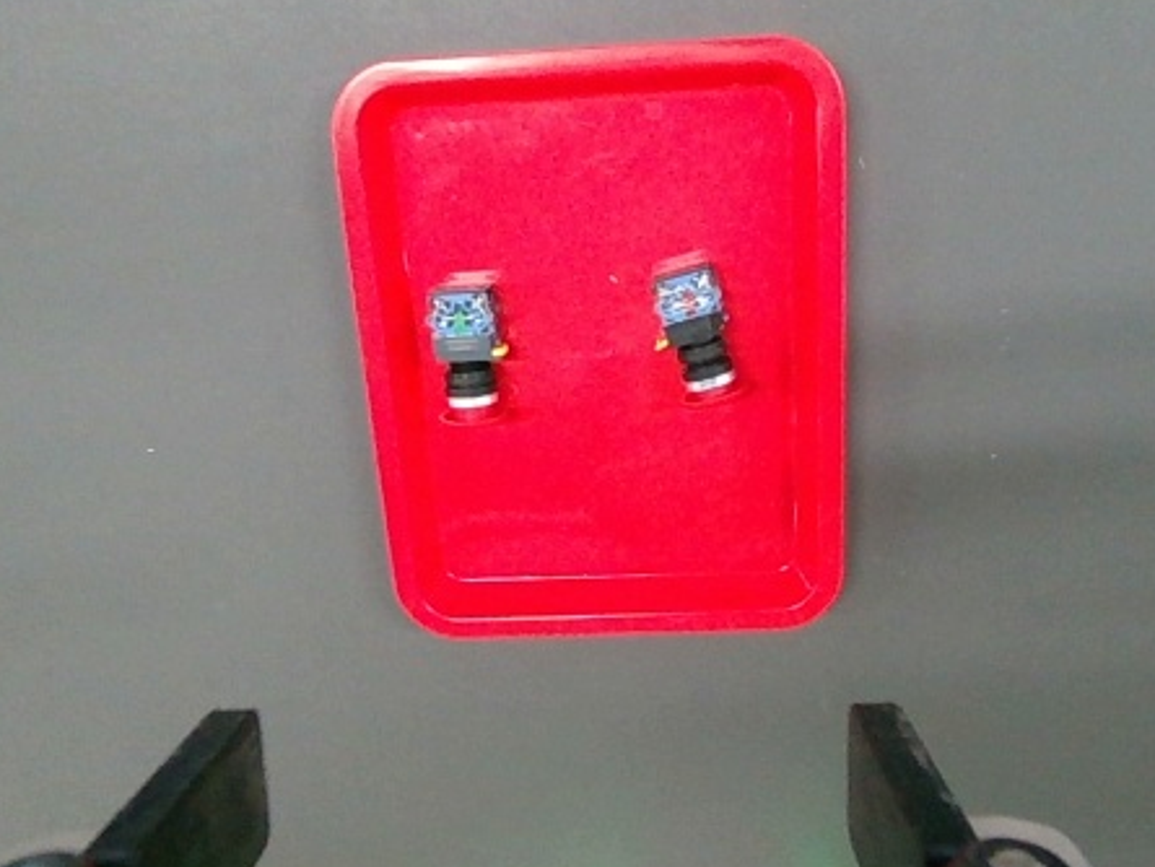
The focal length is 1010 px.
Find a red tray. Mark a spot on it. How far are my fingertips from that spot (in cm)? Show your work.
Where the fingertips would meet: pixel (560, 773), depth ≈ 16.4 cm
Red tray: pixel (611, 504), depth ≈ 60.3 cm
Forward = object depth − fingertip depth = 60.3 − 16.4 = 43.9 cm
Right of the fingertips ≈ 0.3 cm
Down from the fingertips ≈ 0.5 cm
Straight-line distance = √(forward² + right² + down²) = √(43.9² + 0.3² + 0.5²) = 43.9 cm
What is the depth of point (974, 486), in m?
0.590
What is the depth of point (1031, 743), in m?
0.639
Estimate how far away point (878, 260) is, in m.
0.555
